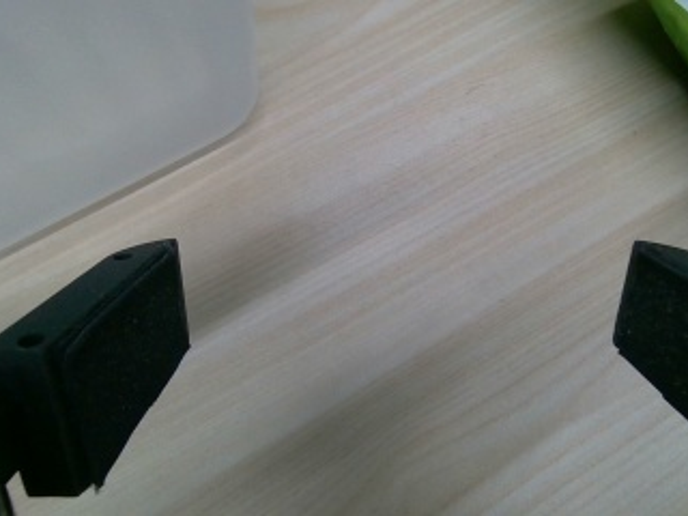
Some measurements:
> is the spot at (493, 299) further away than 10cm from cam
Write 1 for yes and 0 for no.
1
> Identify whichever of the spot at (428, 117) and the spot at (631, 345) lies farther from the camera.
The spot at (428, 117), I'd say.
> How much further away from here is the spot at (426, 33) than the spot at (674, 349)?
Around 10.8cm, I think.
